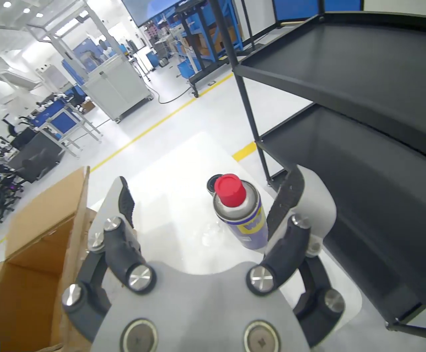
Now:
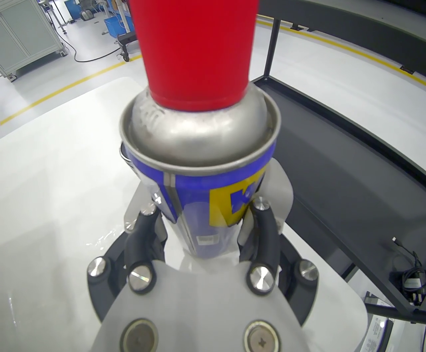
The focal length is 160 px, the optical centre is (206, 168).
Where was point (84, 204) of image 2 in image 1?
[188, 214]
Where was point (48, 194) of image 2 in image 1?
[169, 208]
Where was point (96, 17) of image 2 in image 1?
[170, 62]
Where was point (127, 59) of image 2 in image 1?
[197, 95]
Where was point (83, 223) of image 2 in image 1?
[188, 224]
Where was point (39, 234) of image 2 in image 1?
[167, 229]
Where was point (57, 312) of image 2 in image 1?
[177, 269]
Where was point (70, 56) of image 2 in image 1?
[155, 100]
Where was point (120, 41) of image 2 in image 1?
[191, 82]
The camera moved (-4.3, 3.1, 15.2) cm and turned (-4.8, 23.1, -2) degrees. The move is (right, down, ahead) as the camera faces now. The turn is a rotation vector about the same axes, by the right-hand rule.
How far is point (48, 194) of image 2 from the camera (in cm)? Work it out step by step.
Match in image 1: (169, 208)
Lens distortion: too large to triangulate
Depth by eye: about 22.4 cm
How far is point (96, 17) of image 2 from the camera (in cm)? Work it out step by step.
Match in image 1: (170, 62)
Lens distortion: too large to triangulate
Depth by eye: about 334.9 cm
